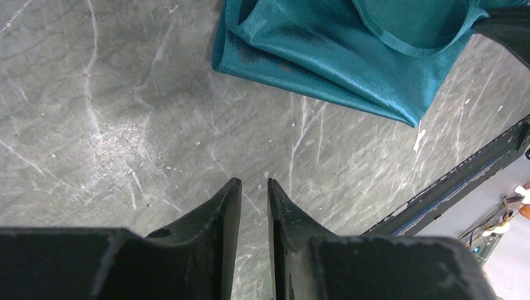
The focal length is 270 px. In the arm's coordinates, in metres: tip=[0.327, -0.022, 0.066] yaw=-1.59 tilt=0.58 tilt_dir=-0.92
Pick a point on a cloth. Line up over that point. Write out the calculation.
Cloth: at (363, 54)
Where the gripper would land: (218, 137)
Gap right in the image ≈ 0.118 m
Gap up in the image ≈ 0.049 m
Image right, in the arm's axes = (cos(yaw), sin(yaw)) = (cos(-1.59), sin(-1.59)) = (-0.019, -1.000)
Image up, in the arm's axes = (-sin(yaw), cos(yaw)) = (1.000, -0.019)
Move = gap right · image right + gap up · image up = 0.118 · (-0.019, -1.000) + 0.049 · (1.000, -0.019) = (0.047, -0.119) m
New position = tip + move = (0.327, -0.022) + (0.047, -0.119) = (0.374, -0.141) m
Length of the move = √(0.047² + (-0.119)²) = 0.128 m
Lined up to begin with (within 0.02 m)? 0.128 ≥ 0.02, so no
